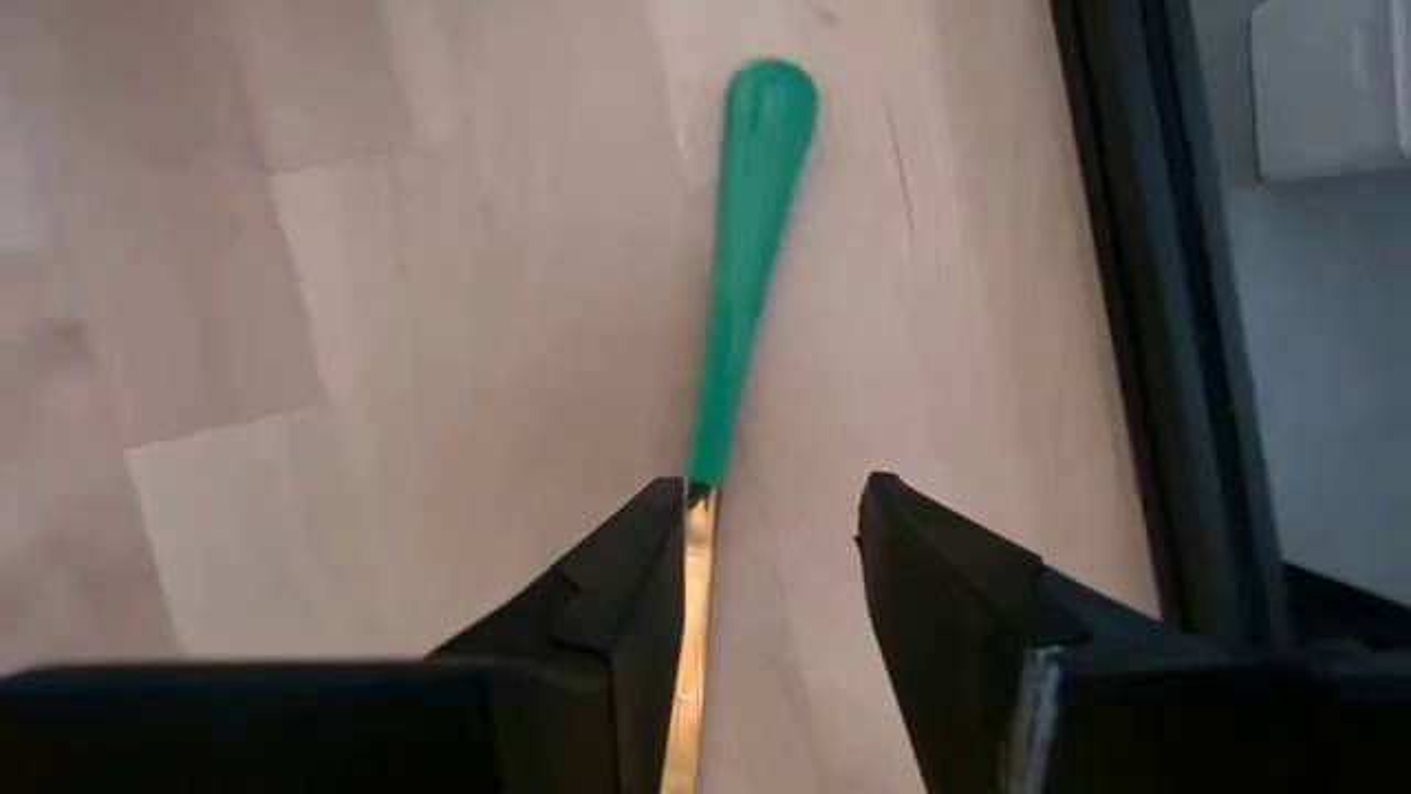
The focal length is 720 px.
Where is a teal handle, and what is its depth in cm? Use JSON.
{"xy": [772, 102], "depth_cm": 17.5}
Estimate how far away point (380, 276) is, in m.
0.17
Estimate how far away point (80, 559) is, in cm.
16.4
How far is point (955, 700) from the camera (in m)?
0.07
